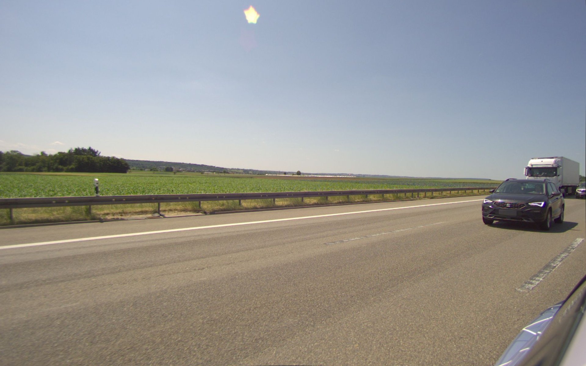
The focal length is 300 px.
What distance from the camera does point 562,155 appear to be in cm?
3083

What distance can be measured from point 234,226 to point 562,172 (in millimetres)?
34002

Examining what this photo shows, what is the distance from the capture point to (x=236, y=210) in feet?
43.7

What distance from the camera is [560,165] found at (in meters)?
29.0

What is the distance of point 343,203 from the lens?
59.0 feet

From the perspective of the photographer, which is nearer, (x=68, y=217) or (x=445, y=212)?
(x=68, y=217)

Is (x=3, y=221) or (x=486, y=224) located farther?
(x=486, y=224)

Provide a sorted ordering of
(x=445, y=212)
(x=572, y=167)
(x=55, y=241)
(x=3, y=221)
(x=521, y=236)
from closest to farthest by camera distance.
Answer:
1. (x=55, y=241)
2. (x=521, y=236)
3. (x=3, y=221)
4. (x=445, y=212)
5. (x=572, y=167)

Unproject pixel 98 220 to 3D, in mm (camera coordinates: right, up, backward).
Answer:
(-6331, -1311, -10066)

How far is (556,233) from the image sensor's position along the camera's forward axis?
28.6 feet

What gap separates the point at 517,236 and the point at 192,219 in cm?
1008

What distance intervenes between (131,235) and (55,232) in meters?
2.23

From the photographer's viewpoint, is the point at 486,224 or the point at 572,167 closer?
the point at 486,224

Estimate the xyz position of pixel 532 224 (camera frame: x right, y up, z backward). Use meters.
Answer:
(8.41, -1.50, -10.48)

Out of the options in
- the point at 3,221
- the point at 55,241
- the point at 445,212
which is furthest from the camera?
the point at 445,212

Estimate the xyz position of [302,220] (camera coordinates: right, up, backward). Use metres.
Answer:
(0.48, -1.43, -11.12)

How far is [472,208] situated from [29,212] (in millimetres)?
19699

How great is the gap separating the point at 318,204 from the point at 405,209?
4.49m

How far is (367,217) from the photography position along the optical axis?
473 inches

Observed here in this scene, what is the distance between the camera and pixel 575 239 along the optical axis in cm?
771

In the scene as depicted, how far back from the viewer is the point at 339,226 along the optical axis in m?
9.67

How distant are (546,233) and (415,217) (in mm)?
4202

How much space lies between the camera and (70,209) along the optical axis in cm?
1037
